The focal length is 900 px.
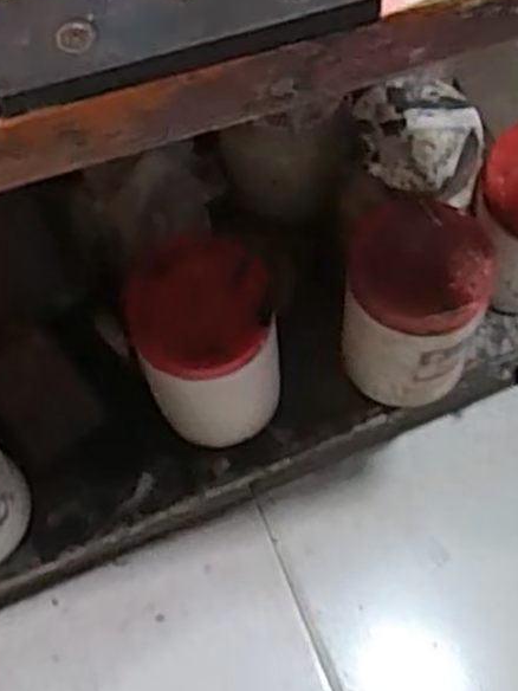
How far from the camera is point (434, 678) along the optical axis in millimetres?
831

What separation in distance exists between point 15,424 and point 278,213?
28.3 centimetres

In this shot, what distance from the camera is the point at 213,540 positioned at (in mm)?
877

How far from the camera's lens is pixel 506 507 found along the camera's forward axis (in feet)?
2.848

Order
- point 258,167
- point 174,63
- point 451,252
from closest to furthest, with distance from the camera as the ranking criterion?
point 174,63, point 451,252, point 258,167

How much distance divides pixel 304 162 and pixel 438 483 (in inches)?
14.33

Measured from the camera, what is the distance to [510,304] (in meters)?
0.753

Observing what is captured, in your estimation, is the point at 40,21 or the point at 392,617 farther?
the point at 392,617

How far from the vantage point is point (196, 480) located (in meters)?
0.717

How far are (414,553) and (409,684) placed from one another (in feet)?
0.392

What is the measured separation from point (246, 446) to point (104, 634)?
263 millimetres

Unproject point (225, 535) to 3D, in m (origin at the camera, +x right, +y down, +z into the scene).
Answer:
(-0.033, 0.186, 0.879)

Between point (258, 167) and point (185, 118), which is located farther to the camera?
point (258, 167)

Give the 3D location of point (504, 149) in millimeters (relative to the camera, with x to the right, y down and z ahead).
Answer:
(182, -145, 663)

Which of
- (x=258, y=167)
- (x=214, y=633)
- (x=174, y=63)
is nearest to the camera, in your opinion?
(x=174, y=63)

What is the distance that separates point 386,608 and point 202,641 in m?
0.177

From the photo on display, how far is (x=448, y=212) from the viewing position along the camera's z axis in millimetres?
645

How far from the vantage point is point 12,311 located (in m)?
0.701

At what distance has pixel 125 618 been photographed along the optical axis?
84.9cm

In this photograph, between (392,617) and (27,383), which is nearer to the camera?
(27,383)

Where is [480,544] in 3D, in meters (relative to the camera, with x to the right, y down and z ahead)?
(0.213, 0.191, 0.857)

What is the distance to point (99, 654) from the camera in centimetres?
83.7

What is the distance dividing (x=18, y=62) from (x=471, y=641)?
787 millimetres
